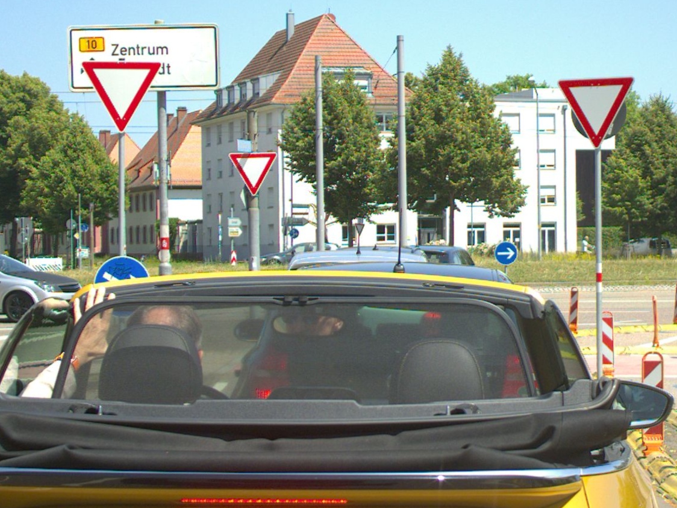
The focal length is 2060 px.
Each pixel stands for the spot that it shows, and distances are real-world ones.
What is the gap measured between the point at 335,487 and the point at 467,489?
232 mm

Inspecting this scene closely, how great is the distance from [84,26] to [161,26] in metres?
0.95

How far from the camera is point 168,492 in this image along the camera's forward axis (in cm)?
361

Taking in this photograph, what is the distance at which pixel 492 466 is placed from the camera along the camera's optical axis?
3.70 metres

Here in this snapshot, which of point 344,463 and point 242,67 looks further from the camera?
point 242,67

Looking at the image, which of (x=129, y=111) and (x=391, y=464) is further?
(x=129, y=111)

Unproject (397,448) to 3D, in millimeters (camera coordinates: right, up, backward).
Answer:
(107, -353, -3758)

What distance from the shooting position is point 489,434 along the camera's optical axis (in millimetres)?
3797

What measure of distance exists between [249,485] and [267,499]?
7 centimetres

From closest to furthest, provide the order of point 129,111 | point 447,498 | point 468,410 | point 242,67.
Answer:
point 447,498 < point 468,410 < point 129,111 < point 242,67

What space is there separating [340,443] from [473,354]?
2.81ft

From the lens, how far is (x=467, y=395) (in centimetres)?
463

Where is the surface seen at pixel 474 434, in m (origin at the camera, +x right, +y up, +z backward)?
(0.25, -0.33, -3.77)

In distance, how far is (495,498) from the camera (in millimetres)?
3625

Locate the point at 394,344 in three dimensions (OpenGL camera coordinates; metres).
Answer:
(0.12, -0.20, -4.64)

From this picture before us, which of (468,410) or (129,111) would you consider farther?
(129,111)

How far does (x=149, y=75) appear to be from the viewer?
70.1ft

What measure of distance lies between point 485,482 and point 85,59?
72.0ft

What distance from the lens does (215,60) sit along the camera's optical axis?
84.1 feet

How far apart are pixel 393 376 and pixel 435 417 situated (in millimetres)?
131

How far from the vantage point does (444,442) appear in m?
3.75

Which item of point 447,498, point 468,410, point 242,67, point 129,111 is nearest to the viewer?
point 447,498

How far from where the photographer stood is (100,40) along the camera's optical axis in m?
25.5
